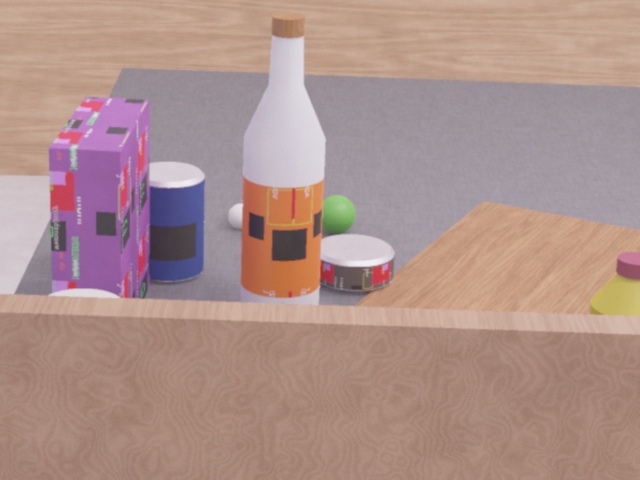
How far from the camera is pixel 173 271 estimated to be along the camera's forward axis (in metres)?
1.56

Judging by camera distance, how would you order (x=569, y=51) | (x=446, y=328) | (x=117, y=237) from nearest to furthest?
(x=446, y=328), (x=117, y=237), (x=569, y=51)

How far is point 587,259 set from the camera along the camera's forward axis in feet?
5.51

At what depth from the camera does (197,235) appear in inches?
61.77

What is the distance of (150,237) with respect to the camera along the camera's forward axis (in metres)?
1.55

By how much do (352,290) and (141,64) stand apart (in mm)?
2916

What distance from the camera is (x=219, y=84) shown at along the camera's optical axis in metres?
2.31

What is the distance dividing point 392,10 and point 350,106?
2194mm

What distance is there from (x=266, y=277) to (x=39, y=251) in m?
0.32

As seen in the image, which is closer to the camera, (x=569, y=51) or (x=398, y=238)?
(x=398, y=238)

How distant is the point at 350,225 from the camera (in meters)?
1.72

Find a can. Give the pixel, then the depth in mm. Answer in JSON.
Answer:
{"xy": [176, 222], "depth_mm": 1547}

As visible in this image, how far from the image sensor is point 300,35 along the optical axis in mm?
1387

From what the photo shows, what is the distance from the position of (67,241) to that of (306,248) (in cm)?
22.3

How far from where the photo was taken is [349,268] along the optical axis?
1.55m

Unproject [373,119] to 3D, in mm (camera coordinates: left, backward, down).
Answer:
(-76, -2168, -170)

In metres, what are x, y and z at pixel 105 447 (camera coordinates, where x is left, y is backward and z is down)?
(0.095, -0.679, 0.092)

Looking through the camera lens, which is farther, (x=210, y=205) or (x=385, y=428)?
(x=210, y=205)
